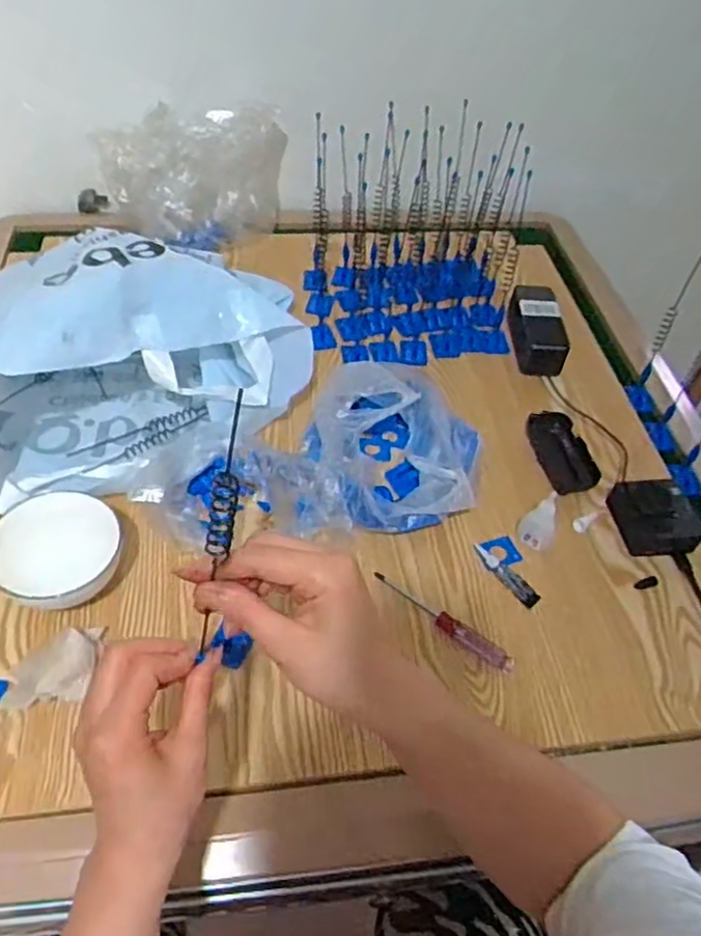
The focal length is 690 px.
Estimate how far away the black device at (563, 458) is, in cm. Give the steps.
Edge pixels: (540, 412), (584, 492)
True size parallel to the image plane ≈ 10.4 cm
Apparent size = √((584 - 540)² + (492 - 412)²) = 91 px
Depth = focal length × true size / apparent size = 690 × 10.4 / 91 = 78.9 cm
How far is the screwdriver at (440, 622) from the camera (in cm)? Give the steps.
Edge pixels: (374, 574), (511, 668)
True size parallel to the image plane ≈ 15.3 cm
Apparent size = √((511 - 374)² + (668 - 574)²) = 166 px
Depth = focal length × true size / apparent size = 690 × 15.3 / 166 = 63.6 cm
